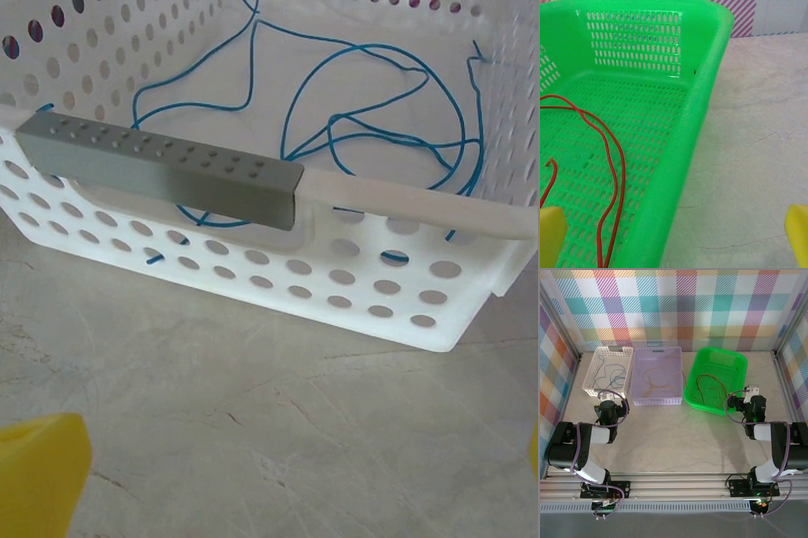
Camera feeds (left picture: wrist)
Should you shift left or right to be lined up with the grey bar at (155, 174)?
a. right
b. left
b
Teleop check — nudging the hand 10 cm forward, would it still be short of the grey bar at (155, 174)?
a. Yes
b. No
b
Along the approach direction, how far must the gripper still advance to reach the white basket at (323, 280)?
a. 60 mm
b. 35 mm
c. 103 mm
a
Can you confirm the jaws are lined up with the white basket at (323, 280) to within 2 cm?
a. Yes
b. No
a
